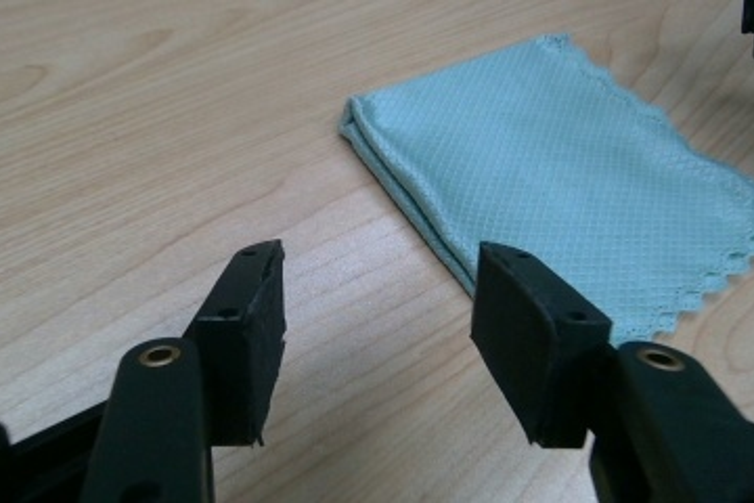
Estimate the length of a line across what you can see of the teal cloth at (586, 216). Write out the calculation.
Physical size: about 13.0 cm
Endpoints: (408, 81), (700, 303)
Size in pixels = sqrt((700 - 408)^2 + (303 - 81)^2) = 367 px
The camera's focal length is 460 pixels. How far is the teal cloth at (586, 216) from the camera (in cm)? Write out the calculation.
Distance from the camera = focal length * physical size / size in pixels = 460 * 13.0 / 367 = 16.3 cm
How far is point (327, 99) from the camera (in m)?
0.180
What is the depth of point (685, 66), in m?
0.220
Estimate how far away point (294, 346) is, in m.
0.127
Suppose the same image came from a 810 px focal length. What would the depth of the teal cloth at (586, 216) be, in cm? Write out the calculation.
Distance from the camera = focal length * physical size / size in pixels = 810 * 13.0 / 367 = 28.7 cm
